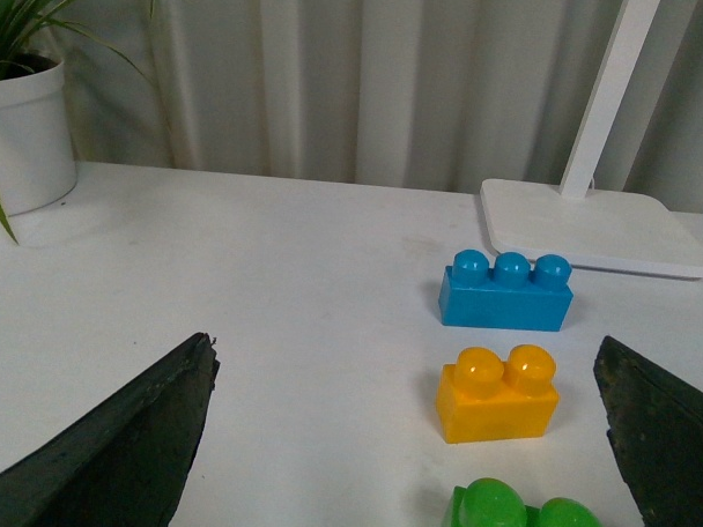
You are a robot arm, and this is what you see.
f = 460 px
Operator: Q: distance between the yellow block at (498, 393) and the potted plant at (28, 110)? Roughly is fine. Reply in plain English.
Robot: I get 48cm.
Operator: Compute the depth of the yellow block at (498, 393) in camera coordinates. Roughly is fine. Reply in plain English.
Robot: The depth is 27cm.
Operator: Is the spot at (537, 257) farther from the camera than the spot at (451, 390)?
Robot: Yep.
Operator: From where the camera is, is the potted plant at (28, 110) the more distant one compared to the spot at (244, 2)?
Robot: Nope.
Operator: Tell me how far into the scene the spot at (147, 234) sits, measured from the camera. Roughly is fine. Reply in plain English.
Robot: 48cm.
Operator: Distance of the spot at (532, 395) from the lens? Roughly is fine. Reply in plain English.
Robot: Roughly 27cm.
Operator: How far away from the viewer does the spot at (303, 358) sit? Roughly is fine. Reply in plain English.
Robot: 34cm, roughly.
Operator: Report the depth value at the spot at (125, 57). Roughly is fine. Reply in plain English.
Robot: 57cm or so.
